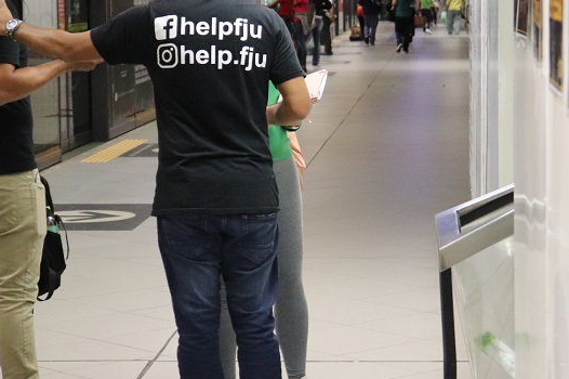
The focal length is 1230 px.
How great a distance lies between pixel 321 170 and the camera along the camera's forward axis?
33.9 ft

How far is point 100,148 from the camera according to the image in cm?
1212

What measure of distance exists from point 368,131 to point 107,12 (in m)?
2.97

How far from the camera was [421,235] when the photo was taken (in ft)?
24.6

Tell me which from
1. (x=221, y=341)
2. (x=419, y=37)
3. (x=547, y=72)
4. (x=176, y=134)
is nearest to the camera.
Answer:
(x=547, y=72)

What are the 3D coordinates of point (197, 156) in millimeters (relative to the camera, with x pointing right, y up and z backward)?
(-241, 92, -3428)

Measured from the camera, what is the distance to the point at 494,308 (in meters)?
3.23

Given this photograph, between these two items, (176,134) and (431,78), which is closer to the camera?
(176,134)

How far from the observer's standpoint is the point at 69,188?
952 centimetres

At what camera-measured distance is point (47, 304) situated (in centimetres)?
589

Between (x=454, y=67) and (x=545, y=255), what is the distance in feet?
69.4

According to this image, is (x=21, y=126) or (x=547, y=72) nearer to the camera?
(x=547, y=72)

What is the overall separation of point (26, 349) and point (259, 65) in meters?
1.21

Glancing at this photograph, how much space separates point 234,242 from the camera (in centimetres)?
349

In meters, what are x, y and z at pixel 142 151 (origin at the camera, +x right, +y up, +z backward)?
(-1.35, 0.37, -11.80)

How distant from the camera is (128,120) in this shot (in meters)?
13.6

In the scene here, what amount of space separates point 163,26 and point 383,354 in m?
2.12

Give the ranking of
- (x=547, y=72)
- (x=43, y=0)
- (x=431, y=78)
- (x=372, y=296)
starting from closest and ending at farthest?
(x=547, y=72), (x=372, y=296), (x=43, y=0), (x=431, y=78)

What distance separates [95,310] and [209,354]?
89.9 inches

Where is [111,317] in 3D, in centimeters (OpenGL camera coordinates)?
(-78, -58, -563)

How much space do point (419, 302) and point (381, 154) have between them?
214 inches

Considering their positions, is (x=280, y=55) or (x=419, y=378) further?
(x=419, y=378)

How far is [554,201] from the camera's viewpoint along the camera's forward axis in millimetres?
1743
